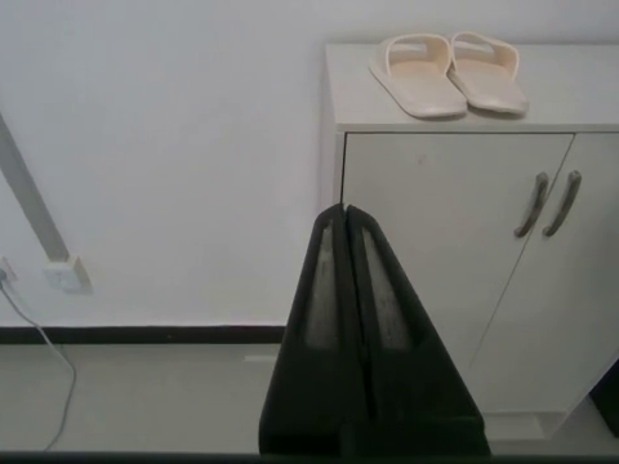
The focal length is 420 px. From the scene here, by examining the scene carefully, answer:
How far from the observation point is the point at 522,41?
583 mm

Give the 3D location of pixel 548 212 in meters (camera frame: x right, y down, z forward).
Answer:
(0.253, -0.021, 0.449)

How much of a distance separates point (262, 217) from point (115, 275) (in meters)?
0.319

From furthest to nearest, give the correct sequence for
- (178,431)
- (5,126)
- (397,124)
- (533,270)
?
(178,431) > (5,126) > (533,270) > (397,124)

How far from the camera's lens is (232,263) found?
800 mm

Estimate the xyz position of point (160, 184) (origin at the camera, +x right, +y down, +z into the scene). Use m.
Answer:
(-0.243, -0.077, 0.690)

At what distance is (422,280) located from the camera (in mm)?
504

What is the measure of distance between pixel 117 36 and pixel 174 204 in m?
0.263

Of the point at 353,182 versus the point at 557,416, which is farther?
the point at 557,416

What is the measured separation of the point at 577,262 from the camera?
0.499 metres

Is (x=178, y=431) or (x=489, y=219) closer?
(x=489, y=219)

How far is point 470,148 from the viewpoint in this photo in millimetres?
395

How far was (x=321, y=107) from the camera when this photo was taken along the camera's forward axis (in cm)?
57.0

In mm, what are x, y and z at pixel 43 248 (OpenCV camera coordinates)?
(-469, 28, 742)

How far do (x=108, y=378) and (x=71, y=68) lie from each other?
61.2cm

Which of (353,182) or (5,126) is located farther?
(5,126)

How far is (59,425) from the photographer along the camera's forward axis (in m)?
0.807

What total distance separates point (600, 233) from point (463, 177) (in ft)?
0.638

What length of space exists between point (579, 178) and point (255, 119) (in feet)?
1.377

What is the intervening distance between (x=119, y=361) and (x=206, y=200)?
1.466ft

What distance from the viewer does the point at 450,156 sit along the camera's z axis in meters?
0.399

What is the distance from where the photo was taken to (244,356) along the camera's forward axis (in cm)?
91.9

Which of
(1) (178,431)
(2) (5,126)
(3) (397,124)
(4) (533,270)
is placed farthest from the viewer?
(1) (178,431)
